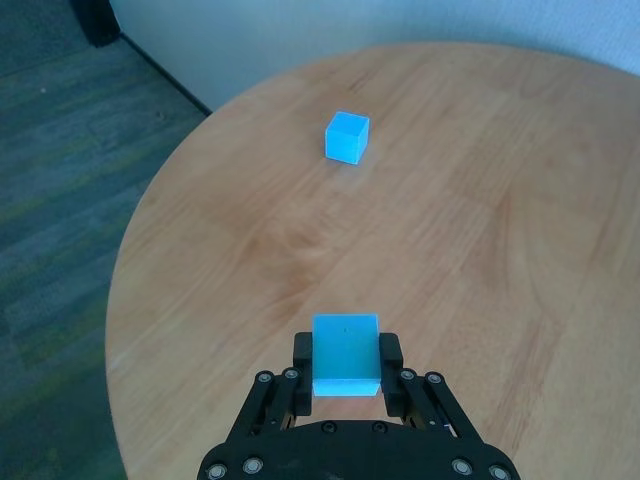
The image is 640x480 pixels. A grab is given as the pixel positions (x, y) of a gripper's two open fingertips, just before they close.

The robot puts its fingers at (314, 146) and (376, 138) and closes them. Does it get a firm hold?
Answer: Yes

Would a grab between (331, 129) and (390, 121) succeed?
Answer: No

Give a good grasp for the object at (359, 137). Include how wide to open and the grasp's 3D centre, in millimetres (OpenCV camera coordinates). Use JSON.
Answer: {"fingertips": [[320, 139], [375, 152]], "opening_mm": 53, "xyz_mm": [25, -88, 360]}

